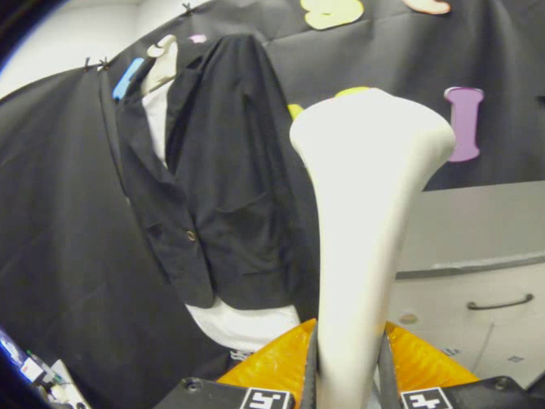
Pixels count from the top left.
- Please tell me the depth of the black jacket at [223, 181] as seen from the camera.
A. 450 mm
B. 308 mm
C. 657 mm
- A
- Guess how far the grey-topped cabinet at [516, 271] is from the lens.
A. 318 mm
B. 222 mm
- B
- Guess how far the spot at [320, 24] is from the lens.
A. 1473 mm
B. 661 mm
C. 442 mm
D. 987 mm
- B
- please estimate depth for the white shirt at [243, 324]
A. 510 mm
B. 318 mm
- A
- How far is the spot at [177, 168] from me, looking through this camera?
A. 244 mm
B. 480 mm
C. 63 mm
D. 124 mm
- B
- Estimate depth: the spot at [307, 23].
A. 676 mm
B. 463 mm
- A
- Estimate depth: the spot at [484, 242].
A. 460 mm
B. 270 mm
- B
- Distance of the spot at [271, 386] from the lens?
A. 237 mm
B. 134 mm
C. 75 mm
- C
